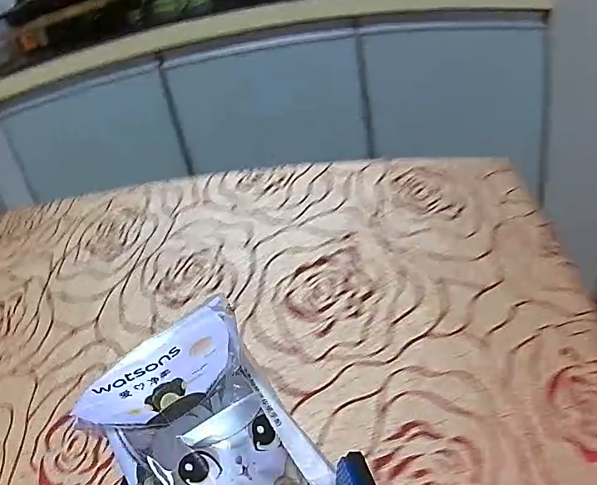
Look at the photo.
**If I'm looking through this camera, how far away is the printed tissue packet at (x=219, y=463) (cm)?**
It's about 9.8 centimeters away.

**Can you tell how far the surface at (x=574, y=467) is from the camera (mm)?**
I'd estimate 186 millimeters.

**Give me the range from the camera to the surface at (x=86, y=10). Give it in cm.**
I'd say 91.5 centimeters.

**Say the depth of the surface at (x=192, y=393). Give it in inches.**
Roughly 4.2 inches from the viewpoint.

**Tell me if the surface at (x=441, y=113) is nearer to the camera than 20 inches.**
no

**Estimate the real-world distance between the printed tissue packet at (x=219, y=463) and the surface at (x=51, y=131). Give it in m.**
About 1.021 meters, straight-line.

